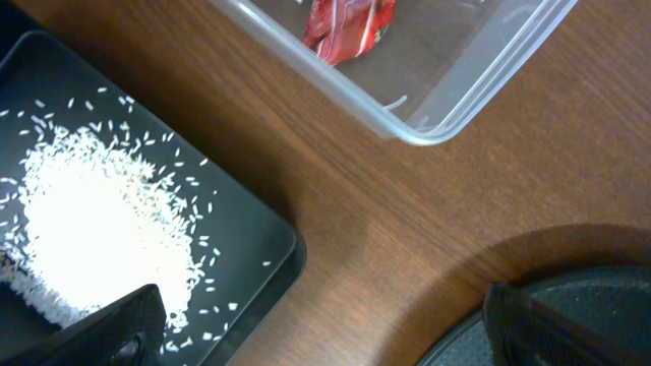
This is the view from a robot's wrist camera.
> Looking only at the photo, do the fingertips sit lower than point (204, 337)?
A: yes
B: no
B
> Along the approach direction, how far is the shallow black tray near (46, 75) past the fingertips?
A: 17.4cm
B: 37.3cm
A
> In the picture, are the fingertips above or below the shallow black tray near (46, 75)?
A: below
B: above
A
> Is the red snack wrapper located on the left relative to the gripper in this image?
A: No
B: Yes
A
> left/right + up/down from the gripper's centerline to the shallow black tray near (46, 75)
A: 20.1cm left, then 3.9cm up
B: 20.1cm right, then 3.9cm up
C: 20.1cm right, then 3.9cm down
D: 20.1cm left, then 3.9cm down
A
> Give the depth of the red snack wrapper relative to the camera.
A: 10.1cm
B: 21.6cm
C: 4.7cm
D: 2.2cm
B
